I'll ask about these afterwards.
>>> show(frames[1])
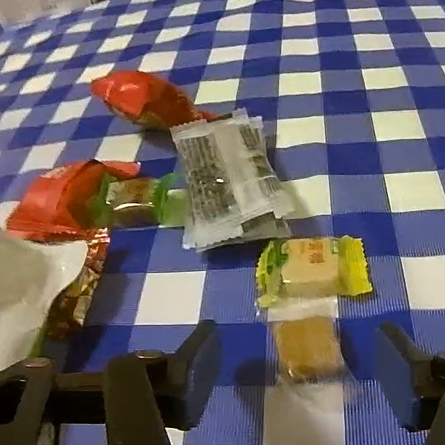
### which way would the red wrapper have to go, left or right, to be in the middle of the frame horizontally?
right

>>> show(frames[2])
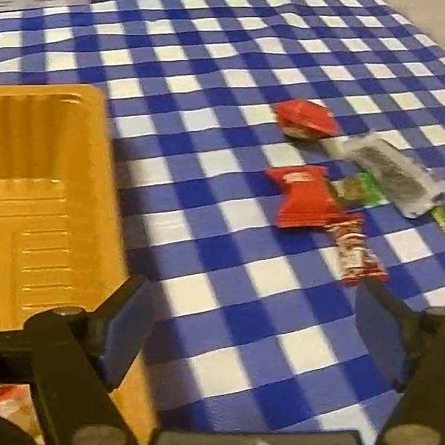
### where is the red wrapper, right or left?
right

